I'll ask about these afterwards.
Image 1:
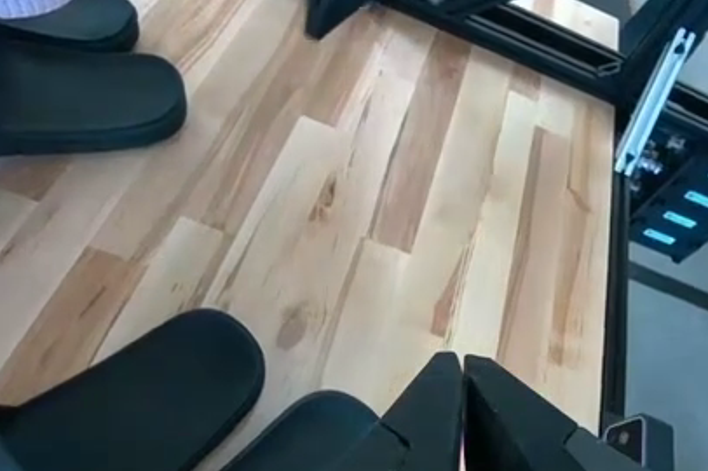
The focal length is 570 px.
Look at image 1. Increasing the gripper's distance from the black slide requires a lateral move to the right.
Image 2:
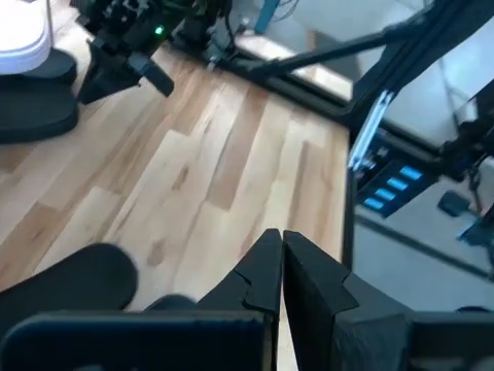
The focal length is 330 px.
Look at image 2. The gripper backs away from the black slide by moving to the right.
